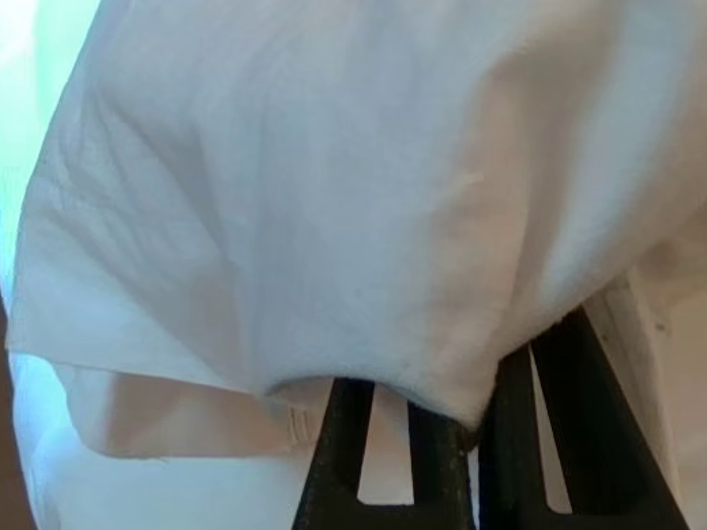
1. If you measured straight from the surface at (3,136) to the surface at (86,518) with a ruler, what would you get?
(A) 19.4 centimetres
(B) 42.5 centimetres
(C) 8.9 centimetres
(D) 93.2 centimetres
(A)
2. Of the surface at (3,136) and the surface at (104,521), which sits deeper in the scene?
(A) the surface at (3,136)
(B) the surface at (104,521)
(A)
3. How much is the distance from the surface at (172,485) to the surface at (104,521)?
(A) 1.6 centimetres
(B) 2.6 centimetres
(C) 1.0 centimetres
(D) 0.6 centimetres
(B)
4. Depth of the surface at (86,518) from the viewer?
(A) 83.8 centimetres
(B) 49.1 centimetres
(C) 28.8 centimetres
(C)
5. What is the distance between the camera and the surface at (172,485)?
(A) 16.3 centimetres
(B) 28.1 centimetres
(B)
